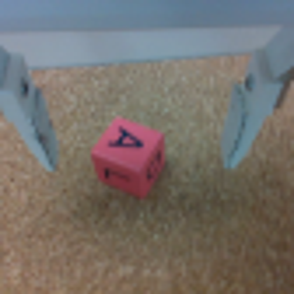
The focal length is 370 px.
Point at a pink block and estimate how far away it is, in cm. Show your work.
Pixel: (127, 159)
Edges: (115, 187), (139, 128)
Apparent span = √((139 − 115)² + (187 − 128)²) = 64 px
Real span ≈ 4.2 cm
Distance from the camera = focal length × real span ÷ apparent span = 370 × 4.2 ÷ 64 = 24.3 cm
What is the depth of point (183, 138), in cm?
28.2
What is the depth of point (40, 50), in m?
0.324
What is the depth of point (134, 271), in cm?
22.1
